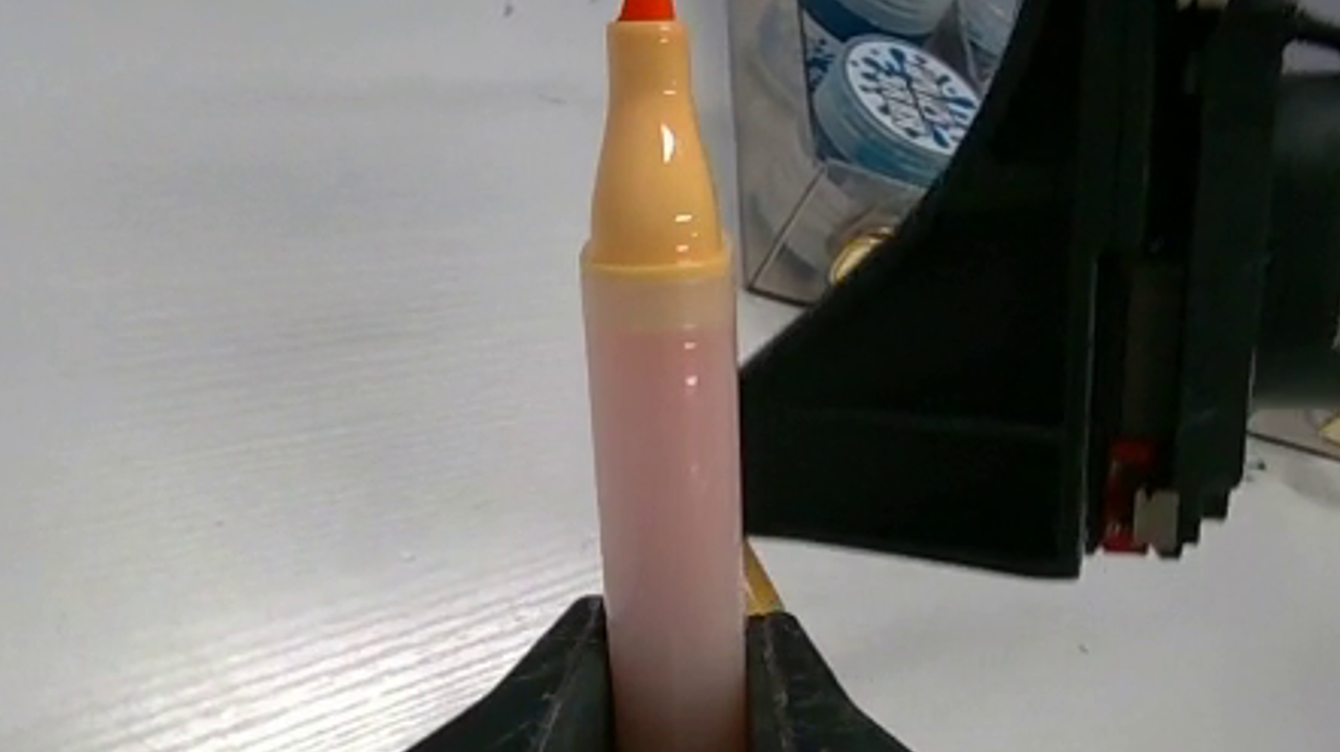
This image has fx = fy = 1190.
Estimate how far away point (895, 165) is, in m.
0.409
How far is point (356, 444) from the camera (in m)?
0.335
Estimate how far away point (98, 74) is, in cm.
36.5
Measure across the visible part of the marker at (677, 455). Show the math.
Actual size ≈ 1.4 cm
Edge pixels: (594, 458), (736, 454)
Size in the image = √((736 − 594)² + (458 − 454)²) = 142 px
